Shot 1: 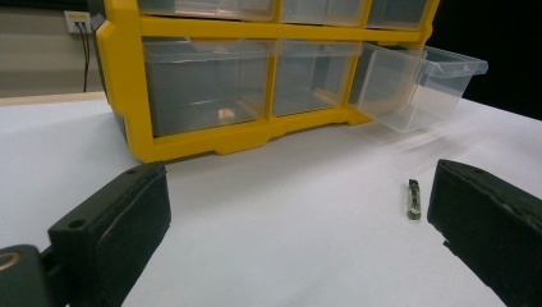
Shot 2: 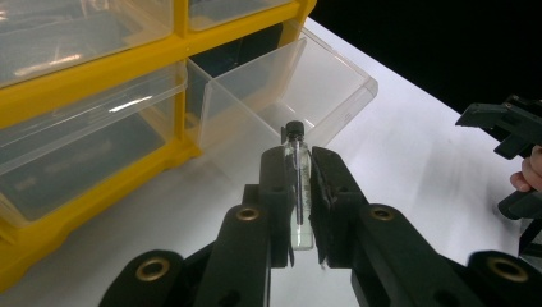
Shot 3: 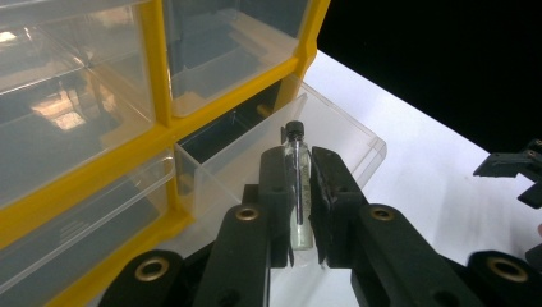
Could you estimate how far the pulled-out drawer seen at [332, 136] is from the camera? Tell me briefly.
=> It's about 0.229 meters away.
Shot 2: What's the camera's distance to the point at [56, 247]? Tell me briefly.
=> I'd say 0.177 meters.
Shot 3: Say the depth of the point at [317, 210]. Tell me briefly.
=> Looks like 0.085 meters.
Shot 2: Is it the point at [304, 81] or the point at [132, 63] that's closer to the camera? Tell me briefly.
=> The closer one is the point at [132, 63].
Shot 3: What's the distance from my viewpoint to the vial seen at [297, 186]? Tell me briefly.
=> Maybe 0.090 meters.
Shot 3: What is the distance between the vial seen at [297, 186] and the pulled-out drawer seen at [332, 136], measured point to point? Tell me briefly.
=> 0.148 meters or so.
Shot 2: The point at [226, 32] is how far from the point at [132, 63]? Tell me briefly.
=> Roughly 0.068 meters in a straight line.
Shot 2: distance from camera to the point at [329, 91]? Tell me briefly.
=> About 0.253 meters from the camera.
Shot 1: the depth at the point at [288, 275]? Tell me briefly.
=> About 0.166 meters.
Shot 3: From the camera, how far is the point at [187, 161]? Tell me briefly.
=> It's roughly 0.157 meters from the lens.
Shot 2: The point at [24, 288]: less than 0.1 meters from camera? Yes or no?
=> No
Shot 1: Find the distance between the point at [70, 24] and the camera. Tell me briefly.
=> Around 1.189 meters.
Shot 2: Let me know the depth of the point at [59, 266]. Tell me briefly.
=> Roughly 0.179 meters from the viewpoint.
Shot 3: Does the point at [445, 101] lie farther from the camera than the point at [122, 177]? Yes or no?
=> Yes
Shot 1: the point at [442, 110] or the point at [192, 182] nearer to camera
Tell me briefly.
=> It's the point at [192, 182].
